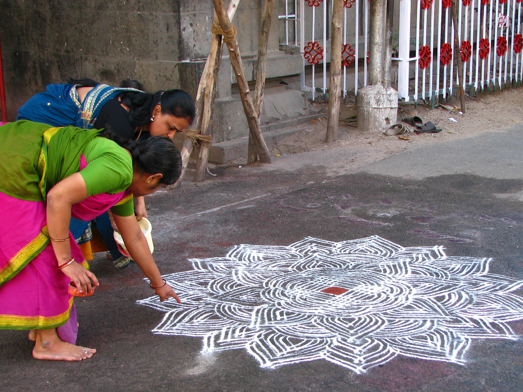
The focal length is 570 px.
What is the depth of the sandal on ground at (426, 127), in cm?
641.8
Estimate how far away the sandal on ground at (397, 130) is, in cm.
636.3
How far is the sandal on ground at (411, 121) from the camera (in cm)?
656.2
